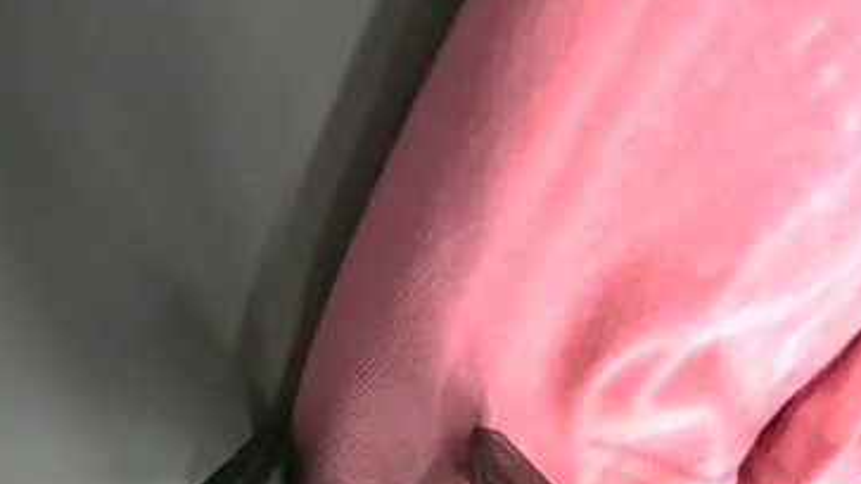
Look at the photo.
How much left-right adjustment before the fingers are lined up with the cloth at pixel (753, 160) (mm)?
Right: 57mm.
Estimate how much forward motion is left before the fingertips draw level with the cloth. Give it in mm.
About 28mm.
